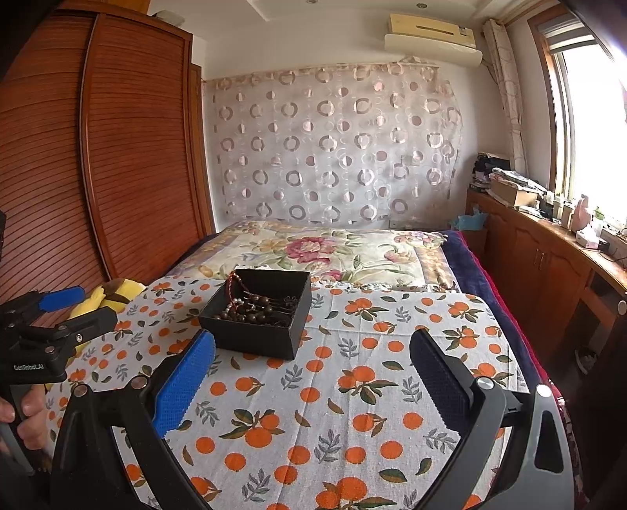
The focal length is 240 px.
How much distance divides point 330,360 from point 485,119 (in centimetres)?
240.1

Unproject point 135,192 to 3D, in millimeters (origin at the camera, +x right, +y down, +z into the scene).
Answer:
(-790, -321, 831)

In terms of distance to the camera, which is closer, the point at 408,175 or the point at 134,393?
the point at 134,393

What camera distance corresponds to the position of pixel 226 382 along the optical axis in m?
0.253

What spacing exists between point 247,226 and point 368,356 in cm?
134.8

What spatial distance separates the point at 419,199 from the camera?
75.87 inches

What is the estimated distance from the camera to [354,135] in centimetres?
181.8

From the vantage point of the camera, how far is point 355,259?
1.119m

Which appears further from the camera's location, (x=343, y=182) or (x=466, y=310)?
(x=343, y=182)

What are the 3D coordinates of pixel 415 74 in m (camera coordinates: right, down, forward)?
(0.877, -1.617, 1.434)

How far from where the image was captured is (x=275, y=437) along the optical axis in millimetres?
192

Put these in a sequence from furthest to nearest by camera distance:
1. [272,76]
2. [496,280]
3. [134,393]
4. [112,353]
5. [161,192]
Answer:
1. [272,76]
2. [496,280]
3. [161,192]
4. [112,353]
5. [134,393]

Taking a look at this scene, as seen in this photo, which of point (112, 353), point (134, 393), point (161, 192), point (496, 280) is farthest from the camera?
point (496, 280)

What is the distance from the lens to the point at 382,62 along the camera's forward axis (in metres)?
1.452

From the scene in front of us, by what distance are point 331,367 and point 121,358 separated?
12.59 inches

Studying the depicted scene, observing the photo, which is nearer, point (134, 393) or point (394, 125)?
point (134, 393)

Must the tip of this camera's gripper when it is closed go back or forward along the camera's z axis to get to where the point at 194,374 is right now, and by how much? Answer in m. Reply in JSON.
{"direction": "back", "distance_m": 0.045}

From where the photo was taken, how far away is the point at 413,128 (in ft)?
5.476

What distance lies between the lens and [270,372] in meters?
0.268

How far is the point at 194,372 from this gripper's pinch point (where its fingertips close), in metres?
0.067

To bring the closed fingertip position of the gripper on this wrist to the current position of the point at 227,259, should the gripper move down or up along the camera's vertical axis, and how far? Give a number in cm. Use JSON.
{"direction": "up", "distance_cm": 6.1}

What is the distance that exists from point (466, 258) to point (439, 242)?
218 millimetres

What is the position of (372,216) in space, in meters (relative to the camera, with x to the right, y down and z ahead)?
(0.543, -0.437, 2.112)

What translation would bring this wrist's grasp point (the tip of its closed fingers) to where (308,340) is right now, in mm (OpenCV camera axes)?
(-5, 65, 187)

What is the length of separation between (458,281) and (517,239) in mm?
751

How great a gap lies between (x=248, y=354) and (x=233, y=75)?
2447mm

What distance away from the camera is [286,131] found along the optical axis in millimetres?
1886
